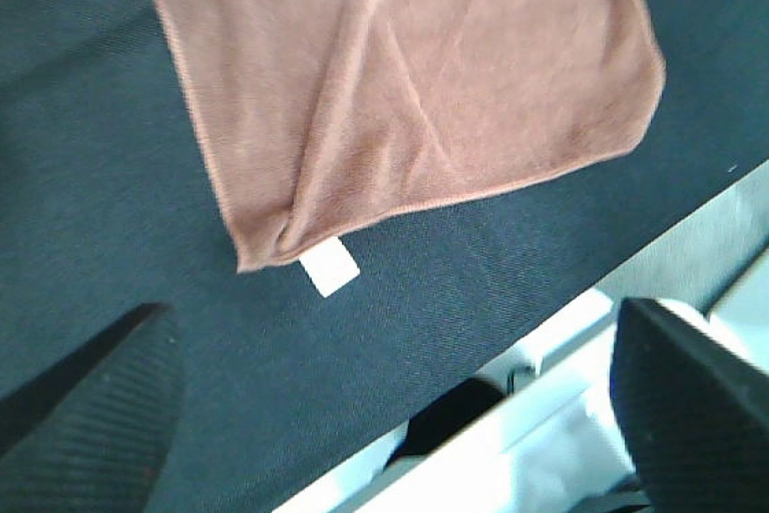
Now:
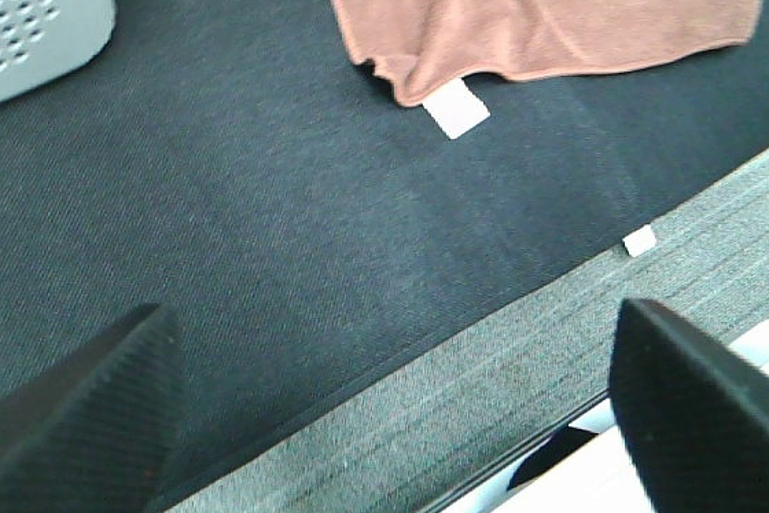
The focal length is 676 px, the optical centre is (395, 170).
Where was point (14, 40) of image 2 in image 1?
out of view
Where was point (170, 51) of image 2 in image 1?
[23, 230]
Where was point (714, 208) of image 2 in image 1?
hidden
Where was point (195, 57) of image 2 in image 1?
[50, 233]
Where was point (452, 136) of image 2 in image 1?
[324, 291]
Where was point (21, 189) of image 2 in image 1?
out of view
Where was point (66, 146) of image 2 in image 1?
out of view
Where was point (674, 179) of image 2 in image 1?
[540, 304]
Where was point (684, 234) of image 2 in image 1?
hidden
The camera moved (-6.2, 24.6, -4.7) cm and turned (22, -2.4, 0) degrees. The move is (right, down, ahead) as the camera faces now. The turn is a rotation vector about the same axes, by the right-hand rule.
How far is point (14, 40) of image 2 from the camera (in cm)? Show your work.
Same point in image 1: out of view, so can't triangulate
Depth ≈ 33.3 cm
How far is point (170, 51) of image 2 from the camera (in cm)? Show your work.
Same point in image 1: (23, 230)
Lens distortion: small
Without the rotation = (23, 230) rotated by (-22, 2.4, 0) degrees = (19, 510)
Disparity in y = 510 - 51 = 459 px
Pixels from centre = 510 - 170 = 340 px
Depth = (focal length × move down - pixels from centre × move ahead) / disparity = (676 × 24.6 - 340 × (-4.7)) / 459 = (16629.6 - (-1598)) / 459 = 18227.6 / 459 = 39.7 cm
